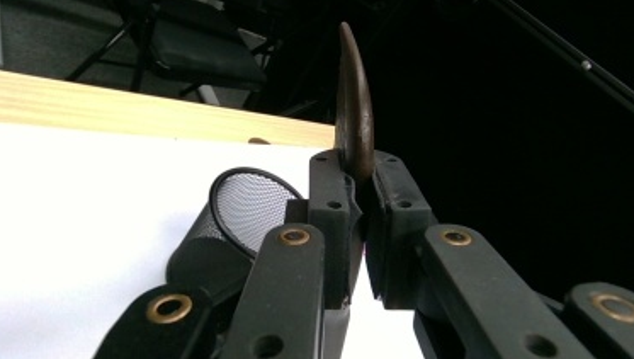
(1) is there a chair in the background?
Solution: yes, a dark one
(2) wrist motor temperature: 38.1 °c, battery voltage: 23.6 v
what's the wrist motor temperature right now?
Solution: the wrist motor is at 38.1 °c.
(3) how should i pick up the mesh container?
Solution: grip it gently around its side so the mesh doesn't bend and it doesn't roll away.
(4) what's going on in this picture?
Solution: a black gripper is holding a dark brown, curved, pointed object above a white surface, with a black mesh container lying on its side nearby.
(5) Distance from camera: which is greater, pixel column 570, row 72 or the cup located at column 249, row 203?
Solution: pixel column 570, row 72
